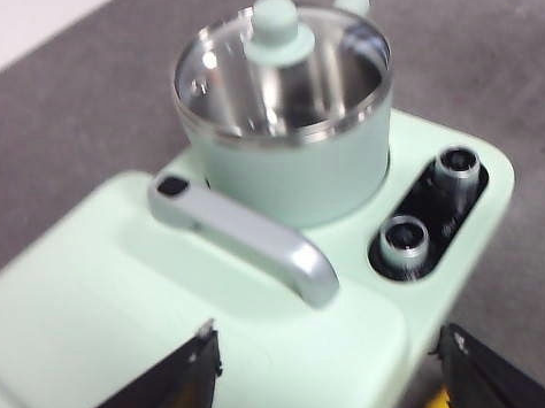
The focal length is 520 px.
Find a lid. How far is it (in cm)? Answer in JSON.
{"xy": [291, 62], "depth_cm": 35.2}
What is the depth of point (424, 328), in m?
0.33
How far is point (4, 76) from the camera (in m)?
0.66
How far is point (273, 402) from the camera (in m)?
0.27
